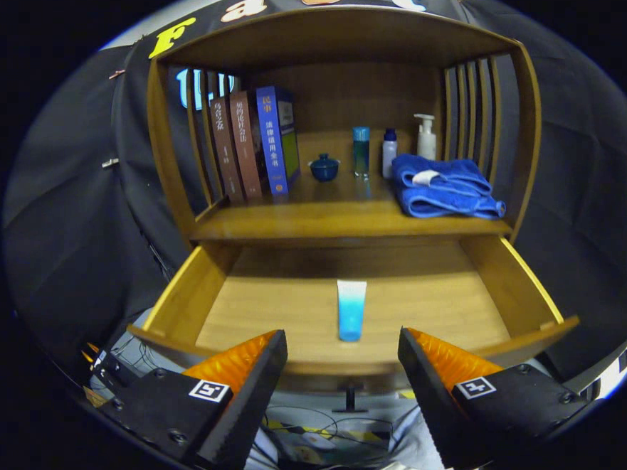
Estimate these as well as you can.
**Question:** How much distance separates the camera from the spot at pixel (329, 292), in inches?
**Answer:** 14.6

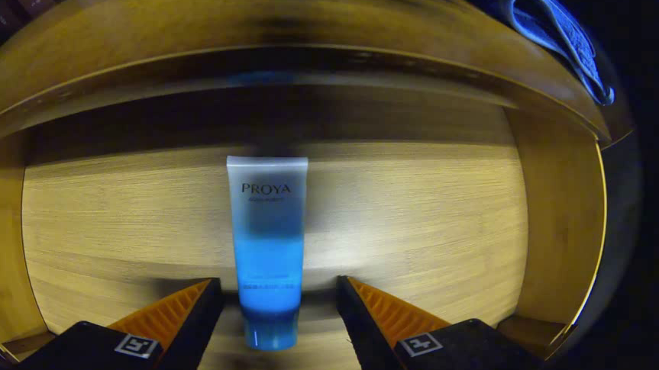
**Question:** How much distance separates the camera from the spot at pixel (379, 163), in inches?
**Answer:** 5.6

